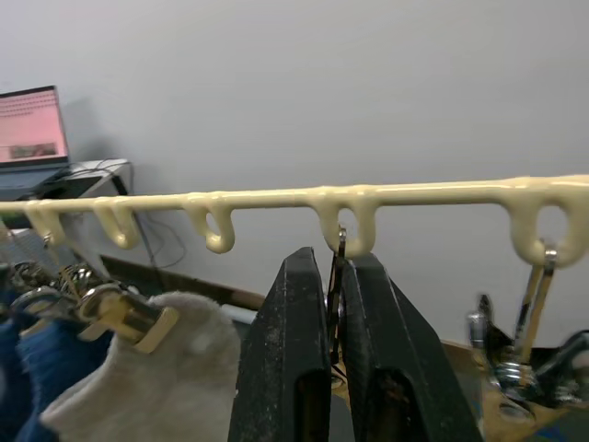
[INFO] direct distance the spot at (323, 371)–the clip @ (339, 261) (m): 0.03
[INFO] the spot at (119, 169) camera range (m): 0.96
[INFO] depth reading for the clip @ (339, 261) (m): 0.09
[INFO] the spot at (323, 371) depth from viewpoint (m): 0.06
